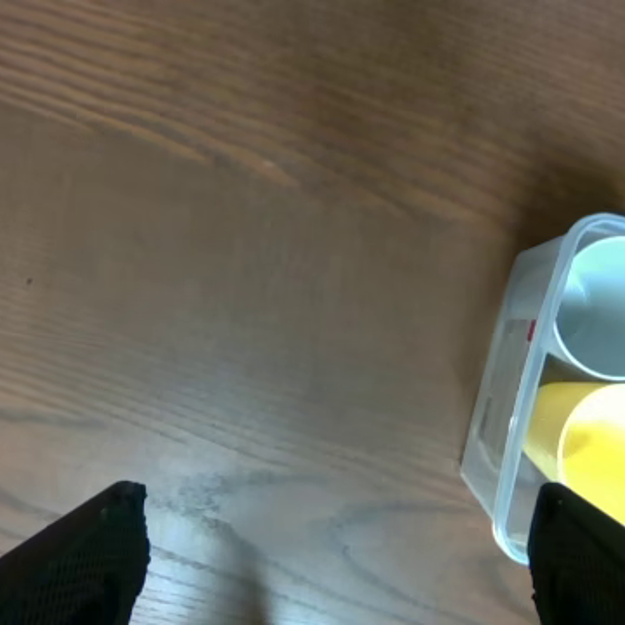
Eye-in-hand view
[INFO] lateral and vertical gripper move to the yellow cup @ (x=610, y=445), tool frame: 16.4 centimeters to the right, then 14.2 centimeters down
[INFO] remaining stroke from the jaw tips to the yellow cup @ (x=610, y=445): 19.1 centimeters
